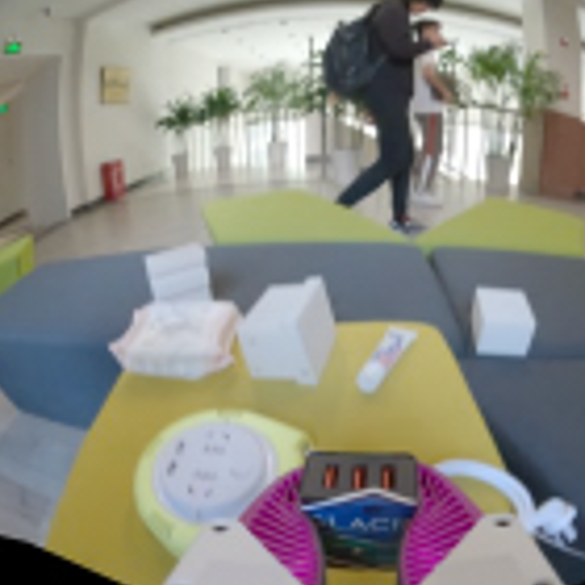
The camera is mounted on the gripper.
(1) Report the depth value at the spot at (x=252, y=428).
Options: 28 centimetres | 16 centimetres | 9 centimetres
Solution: 28 centimetres
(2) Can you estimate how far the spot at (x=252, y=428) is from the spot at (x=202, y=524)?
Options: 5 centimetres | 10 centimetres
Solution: 10 centimetres
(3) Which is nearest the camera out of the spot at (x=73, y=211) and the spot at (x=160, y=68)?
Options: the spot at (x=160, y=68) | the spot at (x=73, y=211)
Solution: the spot at (x=73, y=211)
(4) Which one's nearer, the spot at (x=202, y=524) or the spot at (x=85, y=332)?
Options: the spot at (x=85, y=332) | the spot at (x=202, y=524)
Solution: the spot at (x=202, y=524)
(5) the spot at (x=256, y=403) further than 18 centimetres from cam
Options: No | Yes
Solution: Yes
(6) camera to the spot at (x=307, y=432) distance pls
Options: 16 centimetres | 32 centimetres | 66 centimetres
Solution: 32 centimetres
